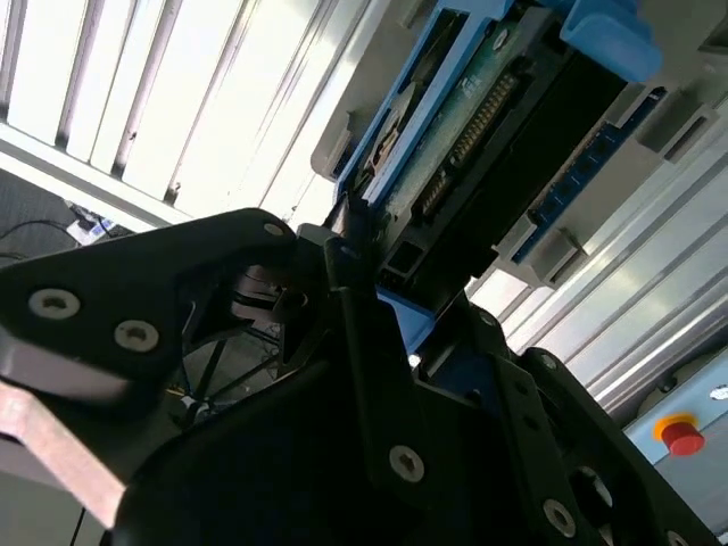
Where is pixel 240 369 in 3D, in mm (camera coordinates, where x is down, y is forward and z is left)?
(339, 1559, 419)

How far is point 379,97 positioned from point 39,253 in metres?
1.441

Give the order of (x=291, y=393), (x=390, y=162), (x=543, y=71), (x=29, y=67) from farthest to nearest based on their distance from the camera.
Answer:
1. (x=29, y=67)
2. (x=390, y=162)
3. (x=543, y=71)
4. (x=291, y=393)

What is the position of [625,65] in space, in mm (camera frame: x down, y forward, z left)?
(-41, 90, -53)

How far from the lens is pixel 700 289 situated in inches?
14.42

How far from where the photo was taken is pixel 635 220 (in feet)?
1.100

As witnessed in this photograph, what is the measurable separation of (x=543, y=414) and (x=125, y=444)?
7.5cm

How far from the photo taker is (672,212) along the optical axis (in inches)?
13.04

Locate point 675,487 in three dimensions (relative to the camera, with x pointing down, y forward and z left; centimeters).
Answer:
(21.7, 44.8, -31.4)

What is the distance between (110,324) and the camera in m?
0.067

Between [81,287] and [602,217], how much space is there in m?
0.341

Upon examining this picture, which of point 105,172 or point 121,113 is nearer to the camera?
point 121,113

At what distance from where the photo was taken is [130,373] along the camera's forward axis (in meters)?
0.061

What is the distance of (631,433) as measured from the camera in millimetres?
406

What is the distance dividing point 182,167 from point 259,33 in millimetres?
110

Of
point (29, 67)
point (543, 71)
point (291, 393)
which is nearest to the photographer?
point (291, 393)

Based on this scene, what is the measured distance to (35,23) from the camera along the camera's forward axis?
0.277 meters

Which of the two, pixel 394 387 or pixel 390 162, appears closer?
pixel 394 387

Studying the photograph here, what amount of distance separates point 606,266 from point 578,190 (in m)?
0.099

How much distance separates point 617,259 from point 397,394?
34.1 centimetres

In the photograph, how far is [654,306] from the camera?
1.234 ft

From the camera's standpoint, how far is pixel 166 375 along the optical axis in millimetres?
65
